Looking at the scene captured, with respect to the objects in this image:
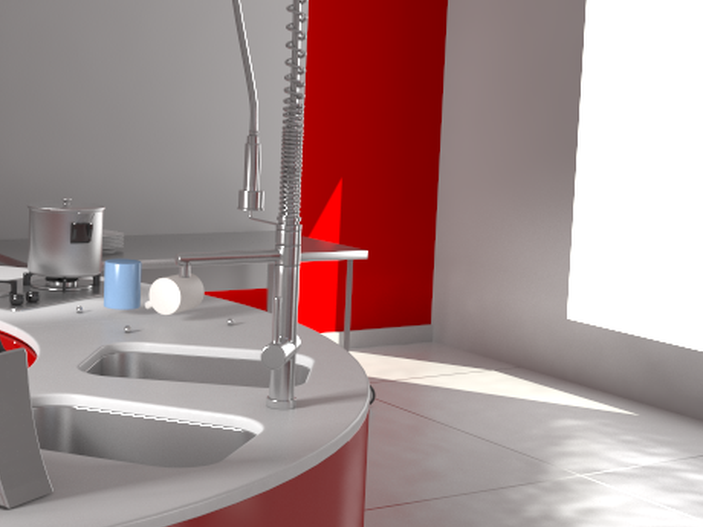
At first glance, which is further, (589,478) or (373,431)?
(373,431)

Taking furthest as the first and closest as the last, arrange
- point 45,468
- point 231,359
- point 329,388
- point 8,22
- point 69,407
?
point 8,22, point 231,359, point 329,388, point 69,407, point 45,468

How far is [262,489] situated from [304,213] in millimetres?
5118

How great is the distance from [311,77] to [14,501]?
5333mm

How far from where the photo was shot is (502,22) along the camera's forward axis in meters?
6.95

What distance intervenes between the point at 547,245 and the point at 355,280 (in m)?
1.03

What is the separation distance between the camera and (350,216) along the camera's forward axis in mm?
7090

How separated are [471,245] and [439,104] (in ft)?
2.56

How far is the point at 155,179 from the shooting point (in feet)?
19.8

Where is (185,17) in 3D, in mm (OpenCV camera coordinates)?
(-744, -1108, 6022)

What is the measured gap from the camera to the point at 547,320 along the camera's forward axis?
679 centimetres

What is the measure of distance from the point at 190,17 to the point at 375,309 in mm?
2014

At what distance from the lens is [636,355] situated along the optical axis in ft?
20.8

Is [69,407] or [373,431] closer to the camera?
[69,407]

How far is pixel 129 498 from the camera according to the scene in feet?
5.59

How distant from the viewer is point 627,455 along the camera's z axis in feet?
17.8

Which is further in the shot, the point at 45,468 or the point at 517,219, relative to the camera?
the point at 517,219

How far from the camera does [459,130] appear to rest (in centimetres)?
725

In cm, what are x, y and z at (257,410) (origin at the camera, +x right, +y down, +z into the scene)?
(-15, 24, 219)

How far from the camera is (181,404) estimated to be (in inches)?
86.6

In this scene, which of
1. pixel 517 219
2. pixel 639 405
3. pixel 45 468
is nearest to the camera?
pixel 45 468

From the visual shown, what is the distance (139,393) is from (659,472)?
3.36 m

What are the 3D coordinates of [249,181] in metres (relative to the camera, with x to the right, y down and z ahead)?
(-0.17, -0.14, 2.26)
